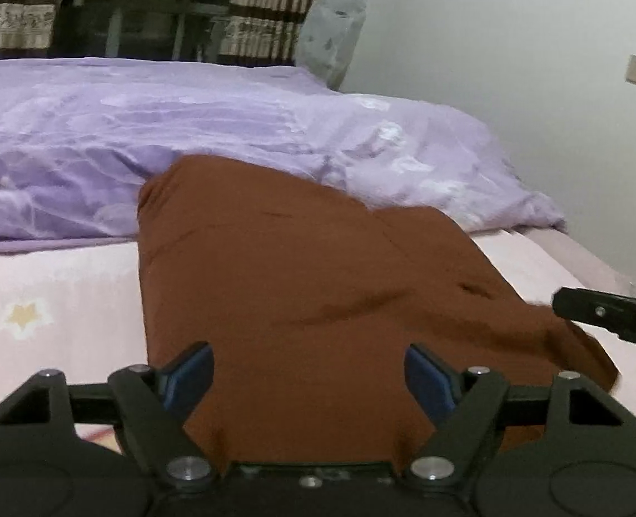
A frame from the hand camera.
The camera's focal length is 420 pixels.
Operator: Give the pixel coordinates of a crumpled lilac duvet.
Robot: <137, 153>
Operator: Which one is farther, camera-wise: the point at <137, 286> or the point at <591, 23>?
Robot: The point at <591, 23>
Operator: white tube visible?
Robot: Nope
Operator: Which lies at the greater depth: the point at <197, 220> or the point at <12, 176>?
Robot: The point at <12, 176>
